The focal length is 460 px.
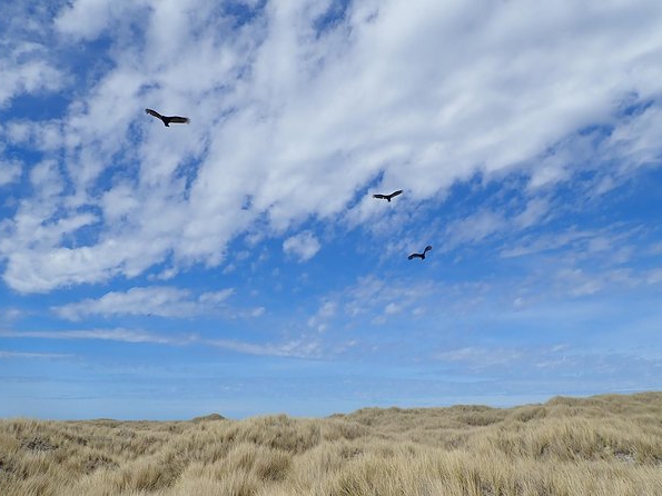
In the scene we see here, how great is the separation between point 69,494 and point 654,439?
462 inches

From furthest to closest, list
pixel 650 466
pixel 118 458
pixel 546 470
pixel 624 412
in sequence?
1. pixel 624 412
2. pixel 118 458
3. pixel 650 466
4. pixel 546 470

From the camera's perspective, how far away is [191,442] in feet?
44.2

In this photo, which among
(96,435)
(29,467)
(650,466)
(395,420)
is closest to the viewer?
(650,466)

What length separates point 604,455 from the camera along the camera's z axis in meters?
9.36

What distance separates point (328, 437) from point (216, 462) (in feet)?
15.8

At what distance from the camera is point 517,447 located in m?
10.8

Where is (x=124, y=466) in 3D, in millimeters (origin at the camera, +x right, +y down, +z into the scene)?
(-4819, 5106, 10923)

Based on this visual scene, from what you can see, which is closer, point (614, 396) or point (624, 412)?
point (624, 412)

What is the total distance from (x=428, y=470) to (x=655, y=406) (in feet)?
97.4

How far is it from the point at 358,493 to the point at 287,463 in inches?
213

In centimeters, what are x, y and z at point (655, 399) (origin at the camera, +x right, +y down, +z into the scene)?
(2405, 1126, 3369)

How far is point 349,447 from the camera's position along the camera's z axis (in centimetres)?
1175

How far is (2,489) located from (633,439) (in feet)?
41.7

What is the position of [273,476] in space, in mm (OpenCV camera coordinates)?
(-1212, 4818, 9779)

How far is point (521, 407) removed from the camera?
31.5m

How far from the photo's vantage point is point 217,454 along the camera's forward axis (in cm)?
1247

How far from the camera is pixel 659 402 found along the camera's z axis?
32.1 meters

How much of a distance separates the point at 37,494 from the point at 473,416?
29.9 meters

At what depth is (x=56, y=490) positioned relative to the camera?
898cm

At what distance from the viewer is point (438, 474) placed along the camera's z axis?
614cm

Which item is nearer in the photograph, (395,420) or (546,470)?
(546,470)
